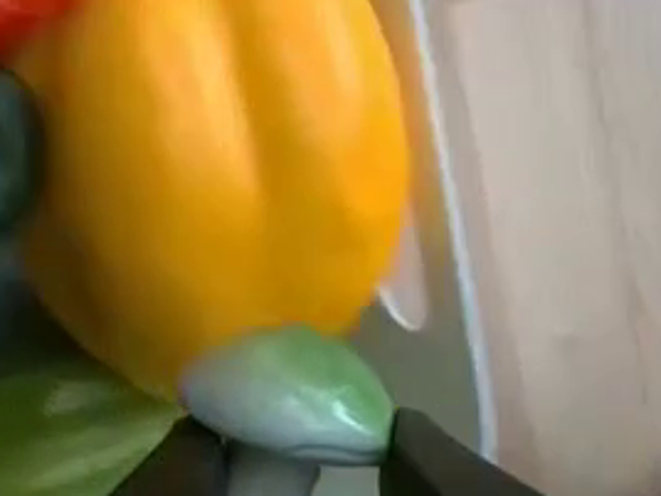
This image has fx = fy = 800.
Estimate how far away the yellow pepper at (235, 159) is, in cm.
14.2
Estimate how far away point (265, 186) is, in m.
0.135
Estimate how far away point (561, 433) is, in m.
0.271
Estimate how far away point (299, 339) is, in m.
0.108
